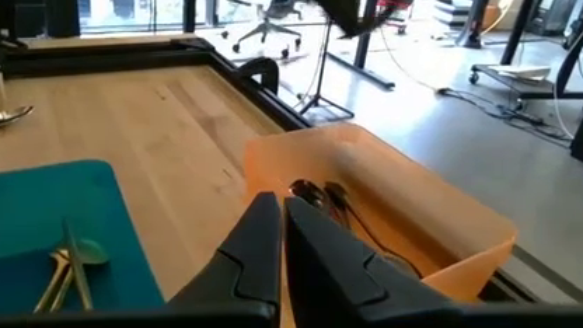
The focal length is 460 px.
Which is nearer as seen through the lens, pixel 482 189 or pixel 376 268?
pixel 376 268

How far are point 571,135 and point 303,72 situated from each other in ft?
5.773

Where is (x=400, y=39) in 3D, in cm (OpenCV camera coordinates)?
(105.1, -121.5, 447.2)

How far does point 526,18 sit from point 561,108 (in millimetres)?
802

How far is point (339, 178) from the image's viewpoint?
46.0cm

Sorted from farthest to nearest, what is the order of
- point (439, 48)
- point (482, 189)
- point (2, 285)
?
point (439, 48) > point (482, 189) > point (2, 285)

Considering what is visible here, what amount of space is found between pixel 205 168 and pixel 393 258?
0.207m

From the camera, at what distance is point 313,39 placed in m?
3.662

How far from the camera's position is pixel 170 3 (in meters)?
3.165

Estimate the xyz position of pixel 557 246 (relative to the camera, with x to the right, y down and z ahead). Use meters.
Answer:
(1.060, 0.326, 1.944)

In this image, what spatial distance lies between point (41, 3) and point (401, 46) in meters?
3.038

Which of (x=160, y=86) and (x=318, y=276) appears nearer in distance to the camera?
(x=318, y=276)

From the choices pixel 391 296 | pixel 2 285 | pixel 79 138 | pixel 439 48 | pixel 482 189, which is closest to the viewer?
pixel 391 296

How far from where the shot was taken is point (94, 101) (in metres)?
0.561

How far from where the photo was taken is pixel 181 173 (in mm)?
453

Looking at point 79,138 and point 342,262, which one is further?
point 79,138

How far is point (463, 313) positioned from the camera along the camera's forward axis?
4.0 centimetres

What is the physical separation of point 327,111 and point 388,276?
2.747m

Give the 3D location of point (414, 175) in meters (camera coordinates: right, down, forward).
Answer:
(0.103, 0.009, 0.399)

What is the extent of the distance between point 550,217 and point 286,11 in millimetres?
2297

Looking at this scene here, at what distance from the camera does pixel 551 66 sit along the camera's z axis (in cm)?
379.8

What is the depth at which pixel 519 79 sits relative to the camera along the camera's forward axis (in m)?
3.457

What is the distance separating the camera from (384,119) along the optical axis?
2.802m
